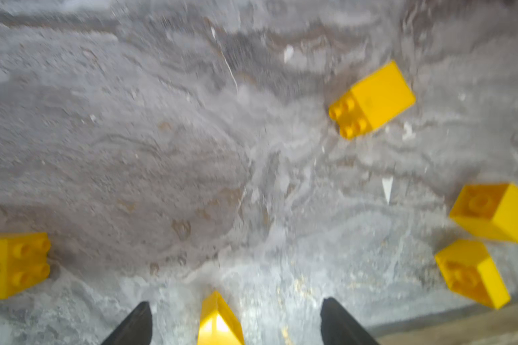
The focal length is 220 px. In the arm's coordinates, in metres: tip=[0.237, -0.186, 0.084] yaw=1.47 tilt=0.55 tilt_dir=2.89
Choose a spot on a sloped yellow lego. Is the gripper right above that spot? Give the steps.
Sloped yellow lego: pixel (219, 334)
Where the gripper would land: (225, 265)
Offset right in the picture ≈ -0.006 m
Offset up in the picture ≈ -0.032 m
Picture right, in the arm's axes = (cos(yaw), sin(yaw)) = (cos(1.47), sin(1.47)) = (0.101, 0.995)
Picture up, in the arm's axes = (-sin(yaw), cos(yaw)) = (-0.995, 0.101)
Move = offset right · picture right + offset up · picture up = -0.006 · (0.101, 0.995) + (-0.032) · (-0.995, 0.101) = (0.031, -0.009) m
Target = tip + move = (0.237, -0.186) + (0.031, -0.009) = (0.268, -0.195) m
Length of the move = √(0.031² + (-0.009)²) = 0.032 m
Lined up (within 0.02 m)? 0.032 ≥ 0.02, so no
